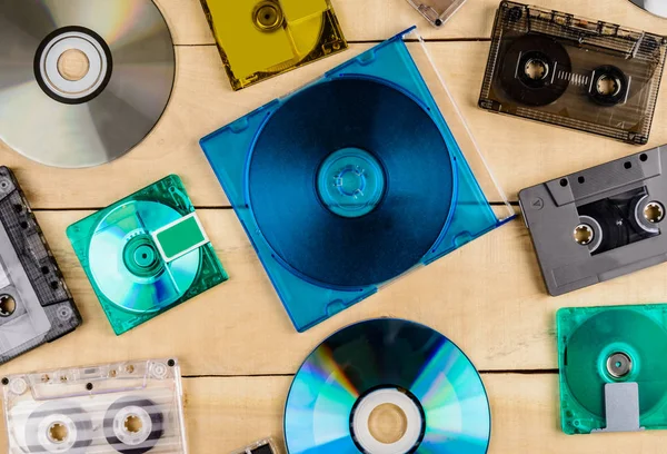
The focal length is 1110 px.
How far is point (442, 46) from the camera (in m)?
0.651
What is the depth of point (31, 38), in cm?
64.5
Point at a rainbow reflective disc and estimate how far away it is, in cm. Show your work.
Position in the image: (138, 258)
Opposite edges: (116, 208), (161, 308)
Span in the image = sqrt((161 - 116)^2 + (308 - 208)^2) = 110 px
Actual span ≈ 6.4 cm
Distance = focal length * actual span / span in the image = 1110 * 6.4 / 110 = 64.6 cm
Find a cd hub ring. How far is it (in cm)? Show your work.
Position in the image: (81, 80)
Opposite edges: (37, 80), (109, 50)
Span in the image = sqrt((109 - 37)^2 + (80 - 50)^2) = 78 px
Actual span ≈ 4.6 cm
Distance = focal length * actual span / span in the image = 1110 * 4.6 / 78 = 65.5 cm
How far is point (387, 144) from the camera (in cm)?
63.6
